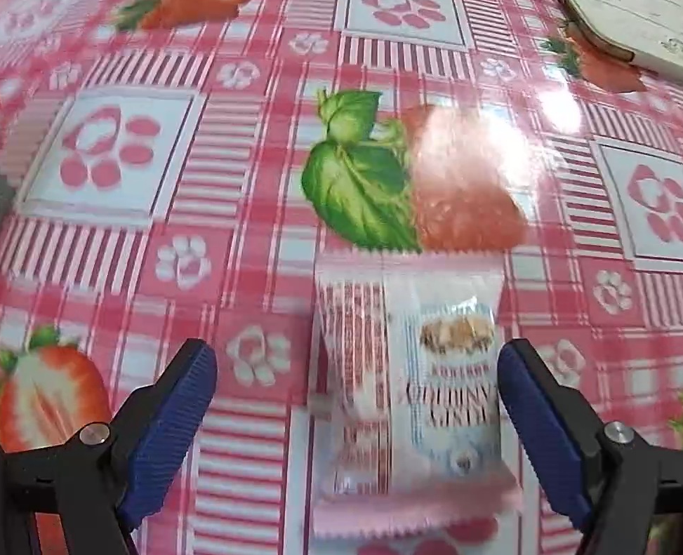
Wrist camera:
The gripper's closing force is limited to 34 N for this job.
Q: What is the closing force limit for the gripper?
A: 34 N
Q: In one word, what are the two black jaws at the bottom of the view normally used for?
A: Gripping
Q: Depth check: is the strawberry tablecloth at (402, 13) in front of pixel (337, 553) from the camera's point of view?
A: no
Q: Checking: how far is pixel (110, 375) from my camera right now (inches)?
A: 4.7 inches
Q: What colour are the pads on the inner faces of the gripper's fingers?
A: The pads are dark blue.
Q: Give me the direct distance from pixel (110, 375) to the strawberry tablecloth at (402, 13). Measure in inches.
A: 8.8 inches
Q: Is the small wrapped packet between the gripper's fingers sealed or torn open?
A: The packet is sealed.
